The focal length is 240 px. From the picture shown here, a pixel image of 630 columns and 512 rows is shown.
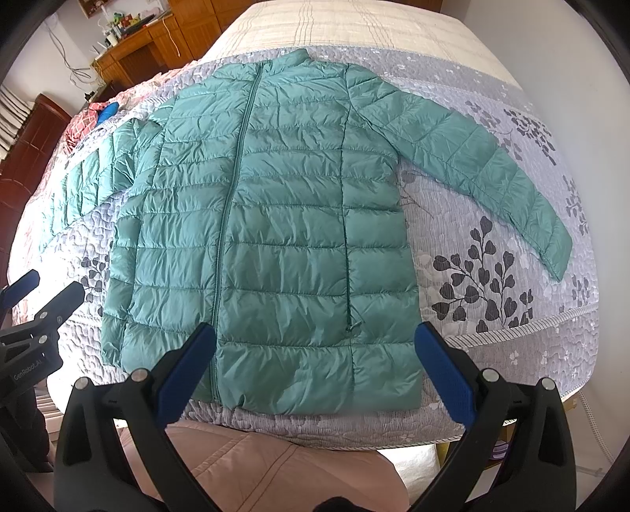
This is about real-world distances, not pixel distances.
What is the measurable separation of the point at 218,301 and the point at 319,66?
1.282 ft

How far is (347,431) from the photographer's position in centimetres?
19.4

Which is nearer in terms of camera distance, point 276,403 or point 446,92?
point 276,403

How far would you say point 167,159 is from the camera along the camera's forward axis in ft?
0.944

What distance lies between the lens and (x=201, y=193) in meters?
0.259

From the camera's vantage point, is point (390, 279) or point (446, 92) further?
point (446, 92)

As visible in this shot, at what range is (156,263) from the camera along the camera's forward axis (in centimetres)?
23.3

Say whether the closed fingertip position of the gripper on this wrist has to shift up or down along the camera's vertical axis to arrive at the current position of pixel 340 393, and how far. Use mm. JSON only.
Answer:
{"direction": "down", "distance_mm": 77}

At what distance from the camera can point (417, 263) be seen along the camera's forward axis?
0.843 feet

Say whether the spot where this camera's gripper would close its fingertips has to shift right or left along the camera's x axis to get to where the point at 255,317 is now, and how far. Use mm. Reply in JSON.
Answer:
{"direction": "left", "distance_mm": 50}

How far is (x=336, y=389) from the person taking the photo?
7.17 inches

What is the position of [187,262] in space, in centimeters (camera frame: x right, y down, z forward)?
(-13.2, 0.5, 23.0)

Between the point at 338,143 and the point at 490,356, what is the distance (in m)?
0.325

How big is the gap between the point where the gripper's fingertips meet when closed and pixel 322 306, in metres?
0.070

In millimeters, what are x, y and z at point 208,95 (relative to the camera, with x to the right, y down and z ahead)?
(-191, -298, 337)

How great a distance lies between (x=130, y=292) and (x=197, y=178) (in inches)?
6.42

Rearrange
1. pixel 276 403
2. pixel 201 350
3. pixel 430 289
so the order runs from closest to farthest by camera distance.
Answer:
pixel 201 350 → pixel 276 403 → pixel 430 289

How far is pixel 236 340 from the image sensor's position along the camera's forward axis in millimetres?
195

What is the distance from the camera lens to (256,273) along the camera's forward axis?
0.217m

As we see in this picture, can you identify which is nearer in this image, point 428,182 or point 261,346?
point 261,346

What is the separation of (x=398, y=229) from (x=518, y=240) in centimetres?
21.7

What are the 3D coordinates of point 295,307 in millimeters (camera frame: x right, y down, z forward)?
(-15, 41, 202)

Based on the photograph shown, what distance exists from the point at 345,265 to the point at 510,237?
259 mm

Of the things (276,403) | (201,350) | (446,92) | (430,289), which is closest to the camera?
(201,350)

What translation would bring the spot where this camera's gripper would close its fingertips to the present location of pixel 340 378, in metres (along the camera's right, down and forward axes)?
(0.022, 0.063, 0.054)

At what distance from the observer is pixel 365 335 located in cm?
19.1

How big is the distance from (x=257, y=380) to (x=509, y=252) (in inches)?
13.69
